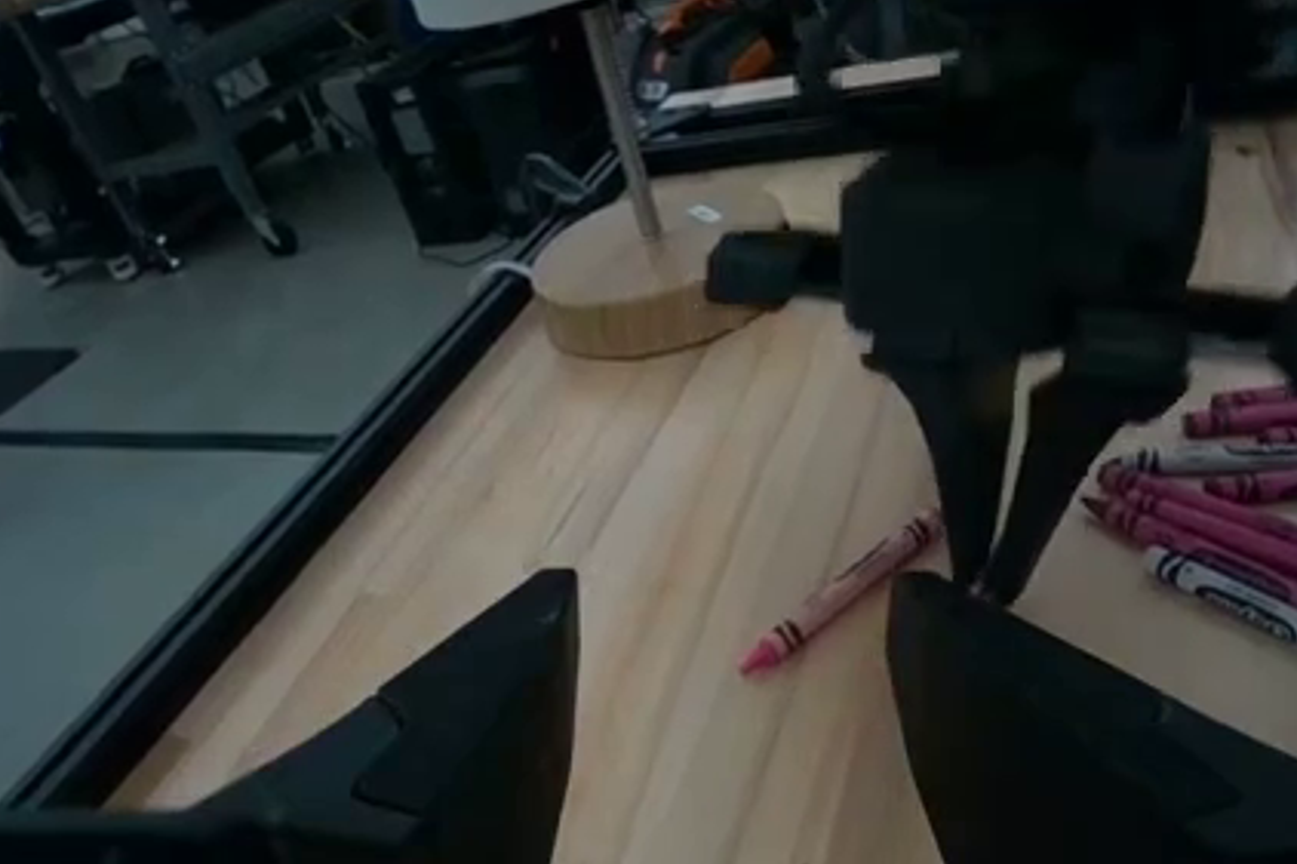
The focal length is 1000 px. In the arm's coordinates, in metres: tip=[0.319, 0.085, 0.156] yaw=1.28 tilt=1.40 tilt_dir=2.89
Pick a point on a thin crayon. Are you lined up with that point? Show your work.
Thin crayon: at (1175, 567)
Spot straight below the gripper: below the picture
Error right in the picture ≈ 0.115 m
Error up in the picture ≈ 0.153 m
Picture right, in the arm's axes = (cos(yaw), sin(yaw)) = (cos(1.28), sin(1.28)) = (0.287, 0.958)
Picture up, in the arm's axes = (-sin(yaw), cos(yaw)) = (-0.958, 0.287)
Move = error right × picture right + error up × picture up = 0.115 × (0.287, 0.958) + 0.153 × (-0.958, 0.287) = (-0.114, 0.154) m
Goal = tip + move = (0.319, 0.085) + (-0.114, 0.154) = (0.205, 0.239) m
Length of the move = √((-0.114)² + 0.154²) = 0.192 m
Lined up (within 0.02 m)? 0.192 ≥ 0.02, so no
